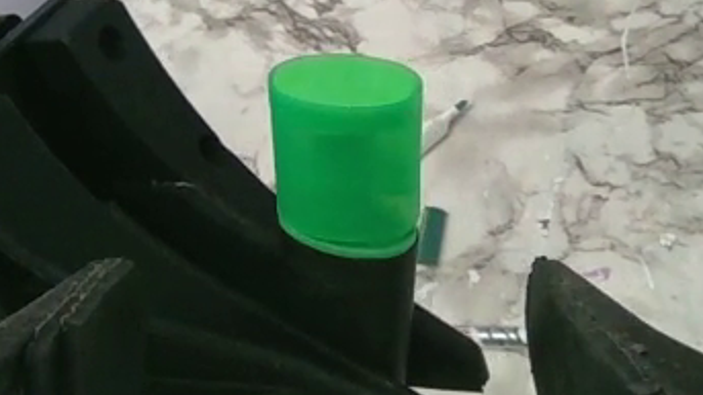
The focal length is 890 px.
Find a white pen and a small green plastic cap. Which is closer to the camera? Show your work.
White pen: pixel (451, 113), depth ≈ 48.4 cm
Small green plastic cap: pixel (343, 97), depth ≈ 14.9 cm
Compare the depths: 14.9 < 48.4
Closer to the camera: small green plastic cap
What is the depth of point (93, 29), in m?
0.186
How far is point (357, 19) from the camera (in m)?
0.551
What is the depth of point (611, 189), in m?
0.420
